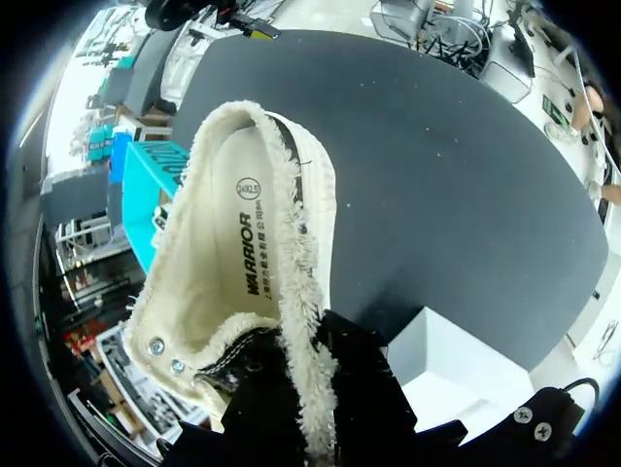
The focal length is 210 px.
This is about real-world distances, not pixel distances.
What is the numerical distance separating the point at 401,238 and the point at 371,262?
60 millimetres

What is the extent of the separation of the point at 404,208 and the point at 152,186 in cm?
71.0

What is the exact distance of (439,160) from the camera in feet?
0.751

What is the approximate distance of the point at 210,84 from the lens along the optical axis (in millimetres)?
381

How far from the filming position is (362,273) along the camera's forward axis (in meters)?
0.316

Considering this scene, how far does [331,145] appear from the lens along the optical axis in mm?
293

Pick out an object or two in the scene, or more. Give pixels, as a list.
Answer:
- shoe (234, 262)

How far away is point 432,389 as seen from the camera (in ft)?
0.498

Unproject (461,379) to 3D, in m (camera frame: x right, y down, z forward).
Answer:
(0.179, 0.175, 0.147)

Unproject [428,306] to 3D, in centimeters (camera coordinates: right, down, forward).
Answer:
(18.8, 11.7, 27.5)

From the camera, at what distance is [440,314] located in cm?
26.7

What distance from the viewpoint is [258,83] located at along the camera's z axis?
12.73 inches

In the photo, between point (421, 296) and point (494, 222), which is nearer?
point (494, 222)

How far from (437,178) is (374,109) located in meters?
0.135

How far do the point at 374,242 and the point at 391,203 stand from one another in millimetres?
64

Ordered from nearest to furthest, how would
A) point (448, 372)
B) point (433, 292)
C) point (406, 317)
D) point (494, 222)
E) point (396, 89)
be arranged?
1. point (448, 372)
2. point (494, 222)
3. point (396, 89)
4. point (433, 292)
5. point (406, 317)

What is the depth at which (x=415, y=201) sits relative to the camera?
0.258m

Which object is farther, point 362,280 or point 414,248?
point 362,280
